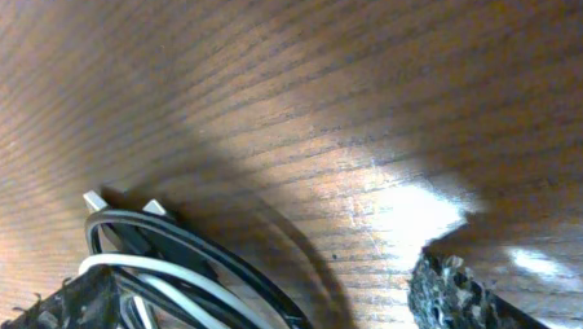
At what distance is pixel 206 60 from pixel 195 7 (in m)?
0.012

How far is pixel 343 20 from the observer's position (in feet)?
0.252

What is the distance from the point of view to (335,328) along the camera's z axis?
0.398 feet

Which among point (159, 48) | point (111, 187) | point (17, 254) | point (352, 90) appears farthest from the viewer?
point (17, 254)

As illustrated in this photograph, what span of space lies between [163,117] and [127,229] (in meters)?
0.046

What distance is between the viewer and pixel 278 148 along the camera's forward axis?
3.91 inches

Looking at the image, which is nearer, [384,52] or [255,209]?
[384,52]

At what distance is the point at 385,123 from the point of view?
8.3cm

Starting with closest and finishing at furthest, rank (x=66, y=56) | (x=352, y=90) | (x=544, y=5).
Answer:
(x=544, y=5), (x=352, y=90), (x=66, y=56)

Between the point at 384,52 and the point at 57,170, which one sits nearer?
the point at 384,52

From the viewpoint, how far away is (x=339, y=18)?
77 millimetres

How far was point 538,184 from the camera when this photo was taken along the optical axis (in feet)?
0.244

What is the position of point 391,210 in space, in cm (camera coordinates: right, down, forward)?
(2.1, 1.0, 9.2)

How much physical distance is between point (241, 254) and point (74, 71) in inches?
3.03

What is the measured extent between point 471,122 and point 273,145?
0.044 metres

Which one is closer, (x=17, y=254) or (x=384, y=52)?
(x=384, y=52)

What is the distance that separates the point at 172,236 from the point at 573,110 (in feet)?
0.336

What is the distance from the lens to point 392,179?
88 millimetres

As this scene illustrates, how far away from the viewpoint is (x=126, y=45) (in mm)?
109

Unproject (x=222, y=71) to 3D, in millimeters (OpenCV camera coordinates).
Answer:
(-16, -22, 97)

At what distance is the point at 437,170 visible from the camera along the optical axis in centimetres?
8.2

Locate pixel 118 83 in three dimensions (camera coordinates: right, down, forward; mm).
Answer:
(-50, -23, 118)

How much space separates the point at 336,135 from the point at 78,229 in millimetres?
141
